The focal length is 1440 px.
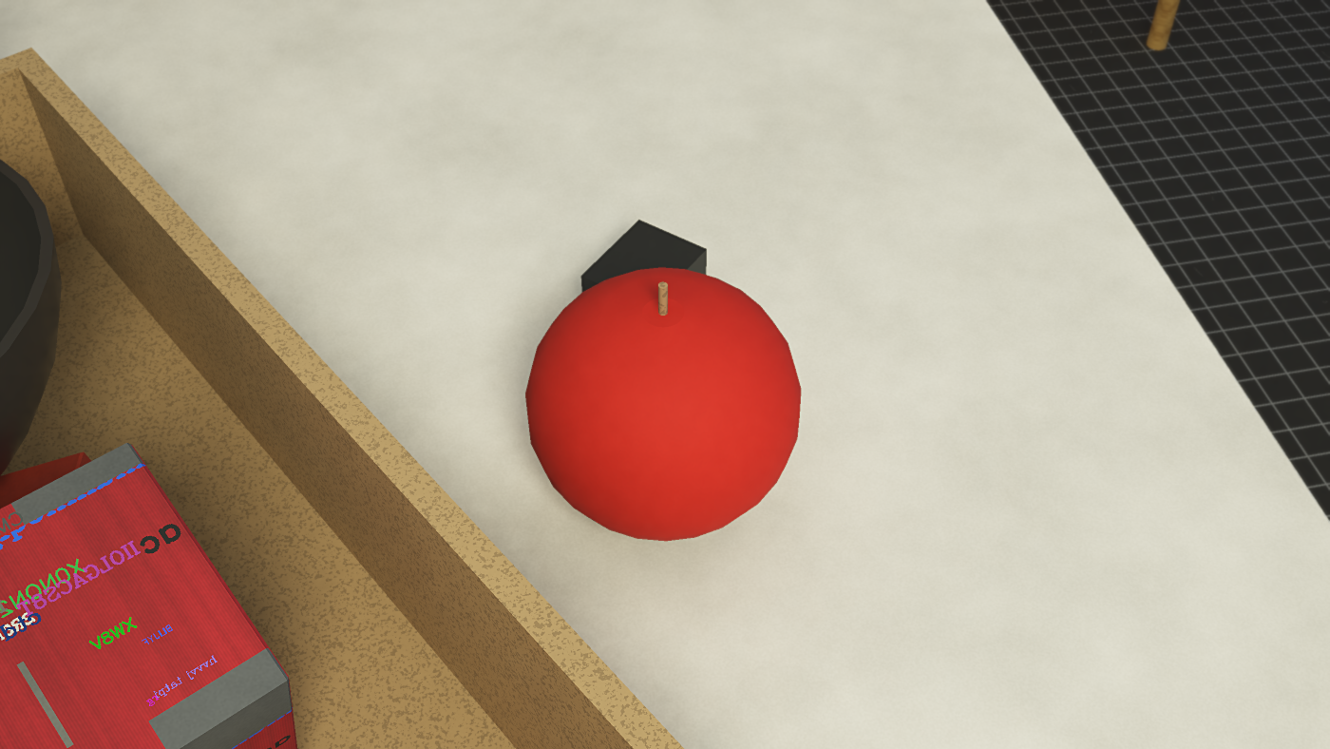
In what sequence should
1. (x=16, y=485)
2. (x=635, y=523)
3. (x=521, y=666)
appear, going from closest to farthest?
(x=521, y=666) → (x=16, y=485) → (x=635, y=523)

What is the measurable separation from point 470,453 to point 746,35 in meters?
0.25

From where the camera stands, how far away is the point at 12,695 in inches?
11.11

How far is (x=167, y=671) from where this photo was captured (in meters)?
0.29

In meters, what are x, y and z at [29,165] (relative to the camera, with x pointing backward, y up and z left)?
(-0.494, 0.071, 0.218)

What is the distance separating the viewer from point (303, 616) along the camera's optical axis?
410mm

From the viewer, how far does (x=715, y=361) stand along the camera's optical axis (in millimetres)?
387

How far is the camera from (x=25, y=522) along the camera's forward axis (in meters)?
0.30

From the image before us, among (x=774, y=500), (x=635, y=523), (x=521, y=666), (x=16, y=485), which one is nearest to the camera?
(x=521, y=666)

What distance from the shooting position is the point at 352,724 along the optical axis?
0.39m

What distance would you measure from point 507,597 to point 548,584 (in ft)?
0.31

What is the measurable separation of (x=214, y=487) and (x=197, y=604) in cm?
15.1

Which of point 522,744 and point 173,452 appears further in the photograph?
point 173,452

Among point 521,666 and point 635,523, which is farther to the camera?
point 635,523

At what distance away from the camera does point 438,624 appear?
384 millimetres

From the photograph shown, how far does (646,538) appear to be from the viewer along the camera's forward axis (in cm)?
41.3

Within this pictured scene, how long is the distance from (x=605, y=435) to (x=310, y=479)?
0.317ft

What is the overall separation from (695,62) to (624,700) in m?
0.35

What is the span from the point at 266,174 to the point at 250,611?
8.03 inches

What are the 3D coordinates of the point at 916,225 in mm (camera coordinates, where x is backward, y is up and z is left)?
(-530, 55, -92)

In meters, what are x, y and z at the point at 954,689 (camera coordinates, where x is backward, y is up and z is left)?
(-0.397, -0.087, -0.080)

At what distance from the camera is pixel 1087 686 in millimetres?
397
